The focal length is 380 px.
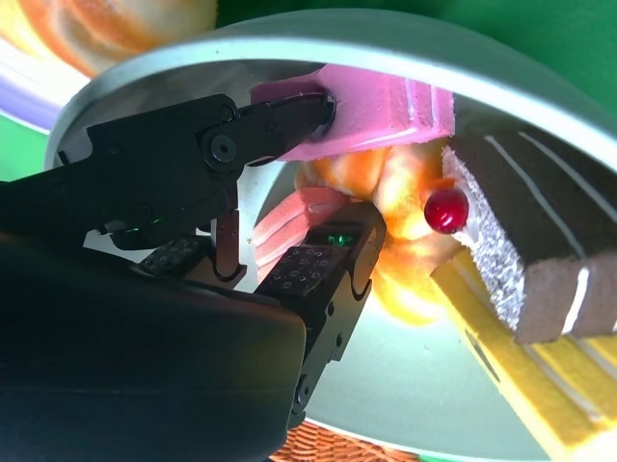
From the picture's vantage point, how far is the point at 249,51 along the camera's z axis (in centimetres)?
6.7

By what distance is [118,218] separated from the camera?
0.225ft

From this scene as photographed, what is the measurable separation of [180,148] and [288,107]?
0.029m

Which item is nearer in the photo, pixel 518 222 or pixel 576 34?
pixel 518 222

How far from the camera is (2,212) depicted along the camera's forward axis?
0.057m

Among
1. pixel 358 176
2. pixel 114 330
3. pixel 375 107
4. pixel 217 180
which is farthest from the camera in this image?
pixel 358 176

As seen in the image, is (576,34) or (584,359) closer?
(584,359)

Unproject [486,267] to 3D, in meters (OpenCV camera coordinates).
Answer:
(0.048, 0.010, 0.104)

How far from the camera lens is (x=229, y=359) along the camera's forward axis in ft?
0.204

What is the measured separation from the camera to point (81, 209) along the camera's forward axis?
6.5cm

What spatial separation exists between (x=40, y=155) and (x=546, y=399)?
319mm

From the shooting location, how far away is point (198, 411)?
58 millimetres

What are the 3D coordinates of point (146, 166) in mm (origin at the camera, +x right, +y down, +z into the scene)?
(-32, -12, 71)

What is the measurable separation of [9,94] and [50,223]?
206mm

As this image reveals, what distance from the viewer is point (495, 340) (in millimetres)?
113

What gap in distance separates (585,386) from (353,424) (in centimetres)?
11.8

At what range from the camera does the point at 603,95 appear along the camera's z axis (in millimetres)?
129
